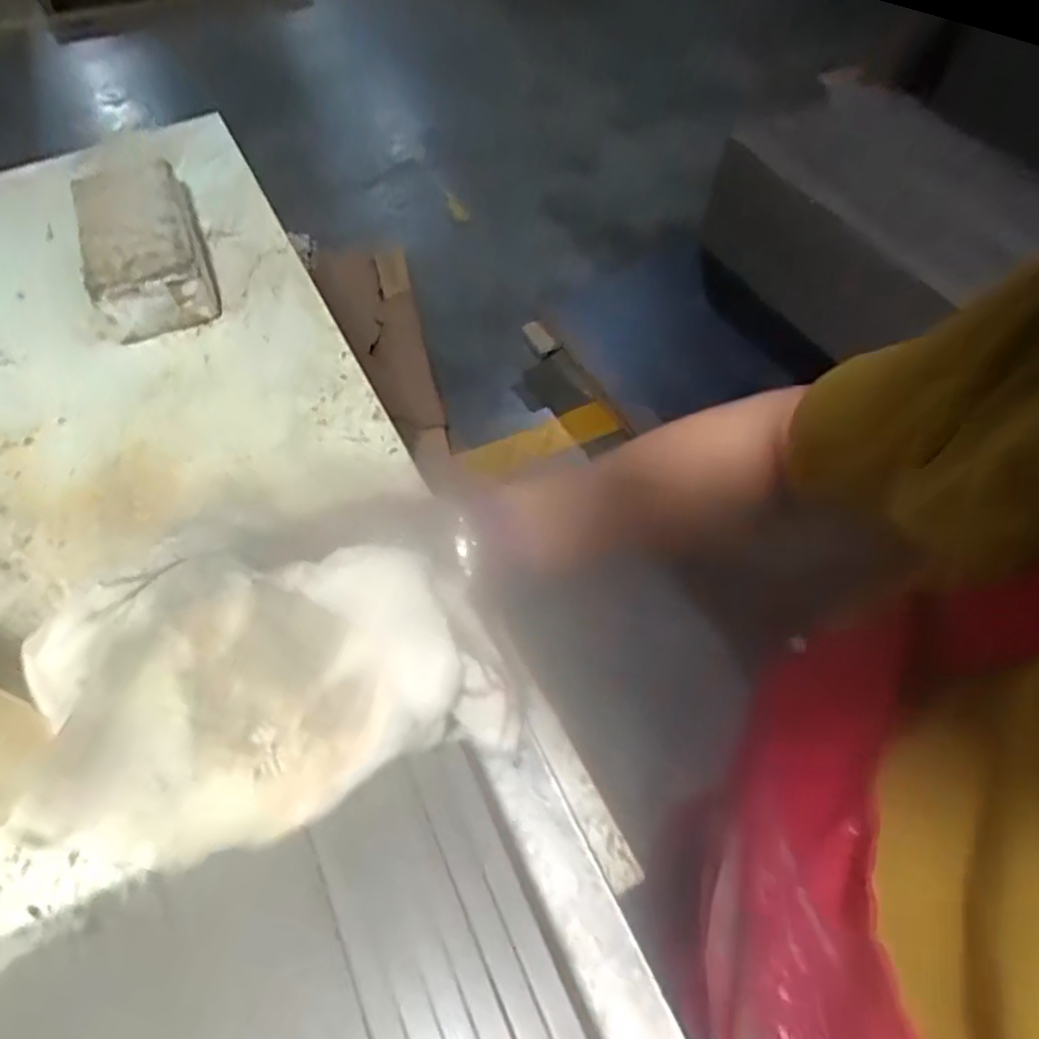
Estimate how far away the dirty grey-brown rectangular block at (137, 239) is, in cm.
71.3
